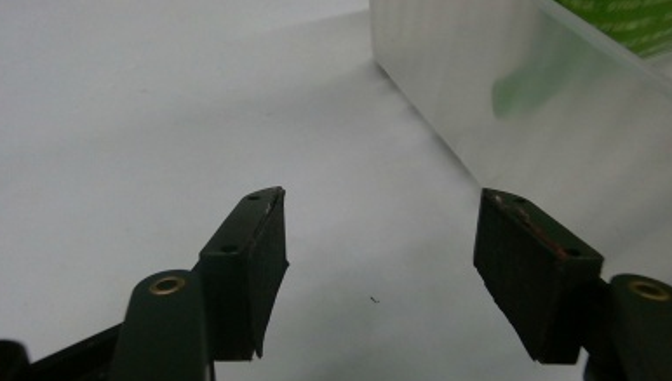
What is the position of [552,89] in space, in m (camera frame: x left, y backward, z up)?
(-0.068, -0.116, 0.031)

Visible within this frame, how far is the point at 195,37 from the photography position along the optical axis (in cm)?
26.6

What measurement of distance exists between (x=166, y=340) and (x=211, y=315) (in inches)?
0.67

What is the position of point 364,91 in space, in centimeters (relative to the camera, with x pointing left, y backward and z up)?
(-1.8, -22.9, 6.0)

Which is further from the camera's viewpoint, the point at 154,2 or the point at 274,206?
the point at 154,2

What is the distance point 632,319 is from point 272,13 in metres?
0.288

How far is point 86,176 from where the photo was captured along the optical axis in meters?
0.195

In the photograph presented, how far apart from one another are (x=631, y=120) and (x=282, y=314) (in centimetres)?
13.1

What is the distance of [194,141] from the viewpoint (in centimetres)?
20.7

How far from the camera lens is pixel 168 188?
18.9 cm

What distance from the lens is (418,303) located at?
6.01 inches

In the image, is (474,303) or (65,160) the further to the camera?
(65,160)

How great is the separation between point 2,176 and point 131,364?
0.676 feet

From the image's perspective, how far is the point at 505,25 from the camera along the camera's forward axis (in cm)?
12.5

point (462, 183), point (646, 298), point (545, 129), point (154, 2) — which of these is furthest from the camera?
point (154, 2)

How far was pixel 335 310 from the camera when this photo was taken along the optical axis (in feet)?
0.497

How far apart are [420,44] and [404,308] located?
0.122 metres

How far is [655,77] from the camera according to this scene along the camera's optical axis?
0.086 metres

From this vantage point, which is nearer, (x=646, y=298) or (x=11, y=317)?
(x=646, y=298)

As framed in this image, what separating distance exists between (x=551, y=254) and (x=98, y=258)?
0.176 m

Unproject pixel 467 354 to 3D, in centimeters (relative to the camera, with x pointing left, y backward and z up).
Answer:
(-5.0, -14.1, -6.2)

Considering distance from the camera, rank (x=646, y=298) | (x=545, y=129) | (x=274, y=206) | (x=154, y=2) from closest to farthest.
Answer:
1. (x=646, y=298)
2. (x=274, y=206)
3. (x=545, y=129)
4. (x=154, y=2)

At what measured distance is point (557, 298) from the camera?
2.74 inches
